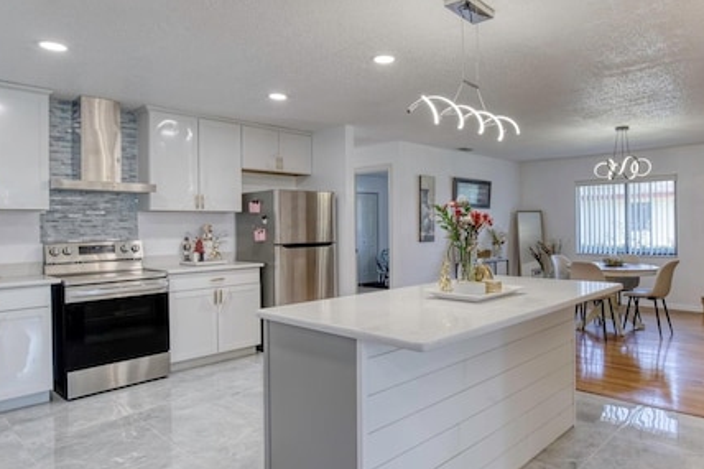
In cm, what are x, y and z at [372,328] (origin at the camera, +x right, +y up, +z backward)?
(8, -35, -191)

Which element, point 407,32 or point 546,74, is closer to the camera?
point 407,32

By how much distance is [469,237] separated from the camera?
8.83 feet

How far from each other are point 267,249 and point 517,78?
9.43ft

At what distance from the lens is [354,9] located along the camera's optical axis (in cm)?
260

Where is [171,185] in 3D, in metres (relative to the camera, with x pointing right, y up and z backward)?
(-1.63, 0.46, -4.90)

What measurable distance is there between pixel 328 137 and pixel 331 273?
4.94ft

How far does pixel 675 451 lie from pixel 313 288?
351cm

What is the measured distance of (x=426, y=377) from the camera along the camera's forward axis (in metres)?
2.19

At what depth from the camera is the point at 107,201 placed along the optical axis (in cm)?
481

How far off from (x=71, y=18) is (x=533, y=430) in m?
3.33

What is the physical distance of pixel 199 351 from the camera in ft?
15.7

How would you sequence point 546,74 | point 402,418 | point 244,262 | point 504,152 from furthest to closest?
point 504,152 > point 244,262 > point 546,74 > point 402,418

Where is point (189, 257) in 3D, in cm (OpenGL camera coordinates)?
(-155, -22, -520)

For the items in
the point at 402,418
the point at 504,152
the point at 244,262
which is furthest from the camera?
the point at 504,152

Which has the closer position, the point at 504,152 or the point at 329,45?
the point at 329,45

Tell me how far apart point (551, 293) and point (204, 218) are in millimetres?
3724

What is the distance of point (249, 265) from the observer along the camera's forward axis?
16.8 ft

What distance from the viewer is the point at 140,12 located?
272 centimetres

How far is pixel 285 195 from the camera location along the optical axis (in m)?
5.19

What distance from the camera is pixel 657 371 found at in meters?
4.22

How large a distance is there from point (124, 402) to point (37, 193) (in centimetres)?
175

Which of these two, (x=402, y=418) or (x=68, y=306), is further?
(x=68, y=306)
